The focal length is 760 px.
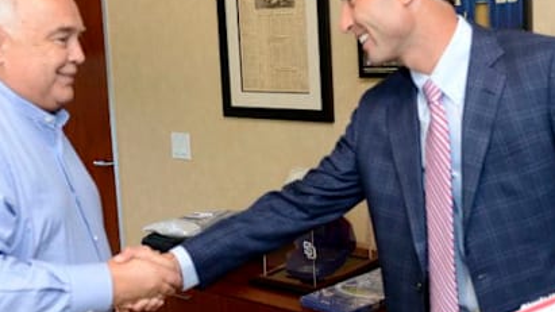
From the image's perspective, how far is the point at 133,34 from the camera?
11.5 feet

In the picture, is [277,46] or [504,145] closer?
[504,145]

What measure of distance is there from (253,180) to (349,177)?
1.32 m

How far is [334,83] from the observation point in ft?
9.10

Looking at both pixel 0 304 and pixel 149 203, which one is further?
pixel 149 203

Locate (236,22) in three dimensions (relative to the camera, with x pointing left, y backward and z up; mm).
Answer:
(163, -3045, 540)

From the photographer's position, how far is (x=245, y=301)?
2.55 metres

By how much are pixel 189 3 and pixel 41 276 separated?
1976mm

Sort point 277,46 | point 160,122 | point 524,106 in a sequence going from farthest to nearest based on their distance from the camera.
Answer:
point 160,122 > point 277,46 > point 524,106

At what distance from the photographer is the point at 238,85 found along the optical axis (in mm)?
3094

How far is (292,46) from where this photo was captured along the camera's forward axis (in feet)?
9.45

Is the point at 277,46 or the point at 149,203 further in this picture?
the point at 149,203

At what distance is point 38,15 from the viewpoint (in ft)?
5.30

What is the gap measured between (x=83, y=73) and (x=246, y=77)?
114 cm

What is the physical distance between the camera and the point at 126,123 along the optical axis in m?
3.63

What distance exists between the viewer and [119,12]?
3.55 metres

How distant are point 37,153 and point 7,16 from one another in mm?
292

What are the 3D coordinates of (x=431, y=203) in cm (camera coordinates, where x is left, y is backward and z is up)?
(-32, -155, -10)

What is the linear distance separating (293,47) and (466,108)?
1.48 meters

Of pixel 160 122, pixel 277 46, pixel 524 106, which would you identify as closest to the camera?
pixel 524 106

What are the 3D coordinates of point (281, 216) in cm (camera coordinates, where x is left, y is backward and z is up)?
(-1, -193, -15)

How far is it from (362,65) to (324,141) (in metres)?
0.36

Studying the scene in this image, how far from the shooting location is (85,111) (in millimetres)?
3851
